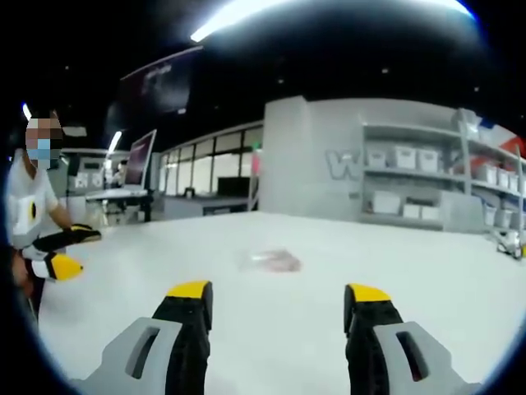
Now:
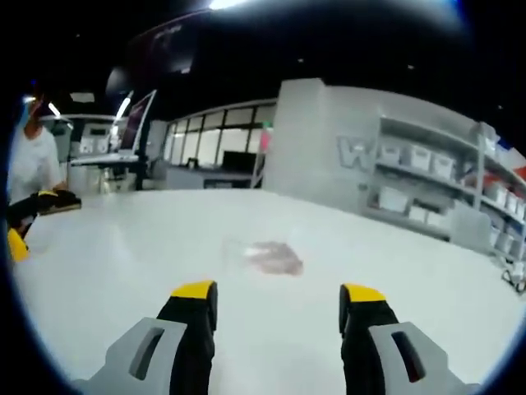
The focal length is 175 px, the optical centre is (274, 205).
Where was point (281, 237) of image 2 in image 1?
[281, 249]
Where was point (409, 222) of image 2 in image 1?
[404, 220]
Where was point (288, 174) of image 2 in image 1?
[282, 193]
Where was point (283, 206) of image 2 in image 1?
[280, 224]
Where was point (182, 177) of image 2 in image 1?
[181, 207]
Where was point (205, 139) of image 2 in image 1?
[198, 167]
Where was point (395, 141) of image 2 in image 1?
[380, 145]
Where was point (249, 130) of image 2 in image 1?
[240, 154]
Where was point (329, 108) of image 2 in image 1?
[313, 123]
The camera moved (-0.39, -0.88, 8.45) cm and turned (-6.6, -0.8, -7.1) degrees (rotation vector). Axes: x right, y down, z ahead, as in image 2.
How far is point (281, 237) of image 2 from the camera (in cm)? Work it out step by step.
In image 1: (281, 249)
Lens distortion: small
Corrected for the turn = (281, 249) rotated by (6.6, 0.8, 7.1) degrees = (279, 229)
Shift in y = 229 - 237 = -8 px, too small to triangulate
Depth ≈ 40.4 cm
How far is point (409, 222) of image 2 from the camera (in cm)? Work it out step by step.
In image 1: (404, 220)
Lens distortion: too large to triangulate
Depth ≈ 158.7 cm
